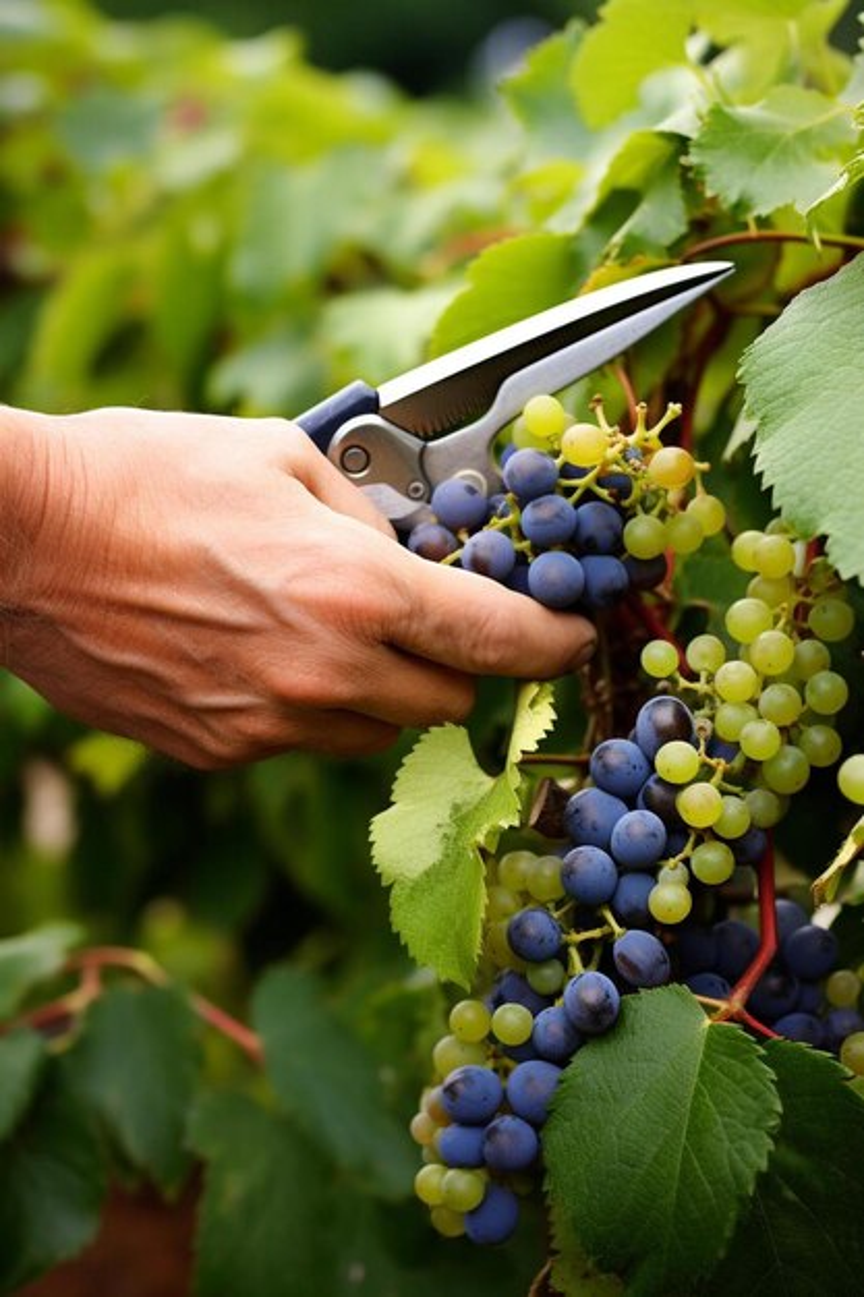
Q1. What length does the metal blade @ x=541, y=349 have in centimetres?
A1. 12.3 cm.

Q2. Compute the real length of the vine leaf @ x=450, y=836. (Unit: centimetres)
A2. 9.1 cm.

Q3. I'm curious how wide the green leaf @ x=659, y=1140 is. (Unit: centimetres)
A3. 6.4 cm.

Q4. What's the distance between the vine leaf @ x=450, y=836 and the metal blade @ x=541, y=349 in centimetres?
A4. 16.3 cm.

